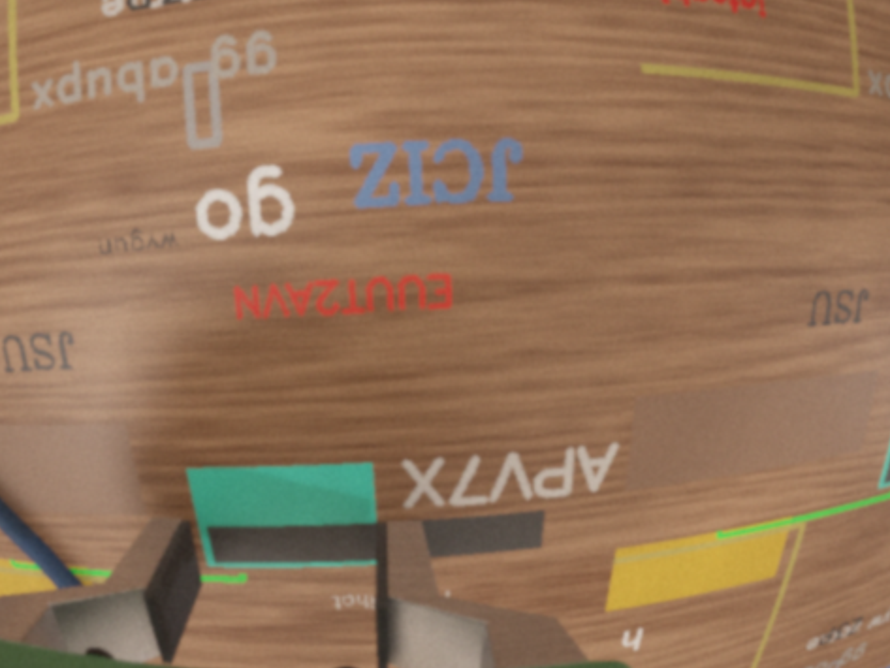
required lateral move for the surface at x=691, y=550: Right.
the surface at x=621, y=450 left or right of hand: Right.
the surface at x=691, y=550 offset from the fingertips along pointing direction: 0.6 cm.
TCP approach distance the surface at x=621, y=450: 0.5 cm.
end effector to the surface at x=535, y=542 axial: 0.5 cm.
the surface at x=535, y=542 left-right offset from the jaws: 5.6 cm to the right.
